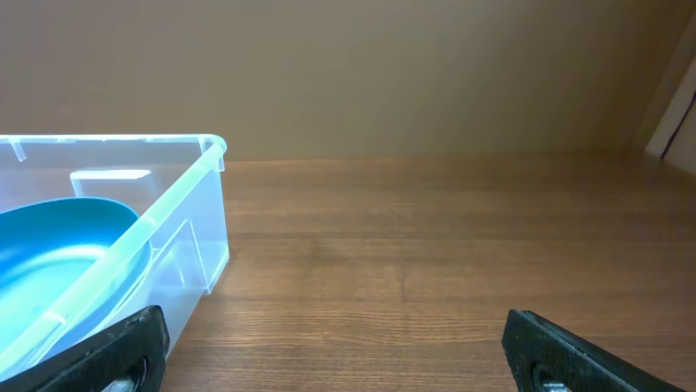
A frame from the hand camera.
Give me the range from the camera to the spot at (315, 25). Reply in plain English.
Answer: The spot at (315, 25) appears at a camera distance of 51.9cm.
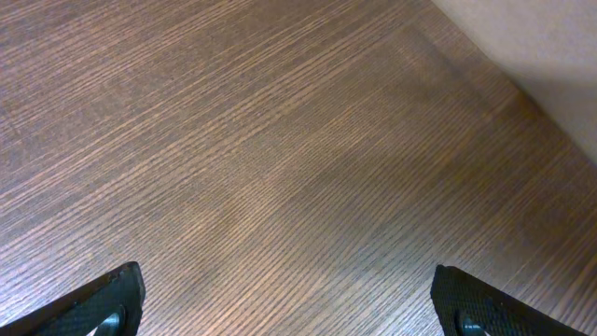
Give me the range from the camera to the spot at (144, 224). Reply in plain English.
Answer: The spot at (144, 224) appears at a camera distance of 18.6cm.
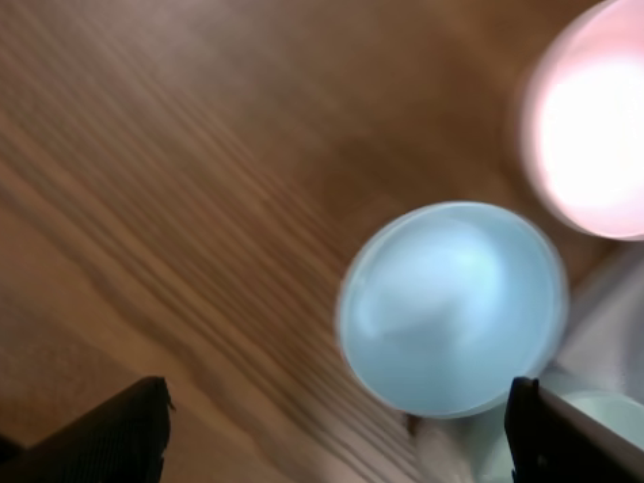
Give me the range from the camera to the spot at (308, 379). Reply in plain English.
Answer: The spot at (308, 379) appears at a camera distance of 28.1cm.
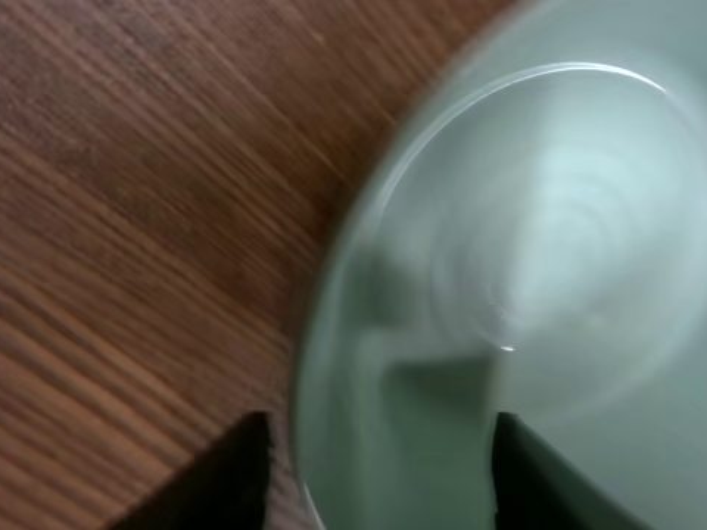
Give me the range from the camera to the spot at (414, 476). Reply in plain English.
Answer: The spot at (414, 476) appears at a camera distance of 12.5cm.
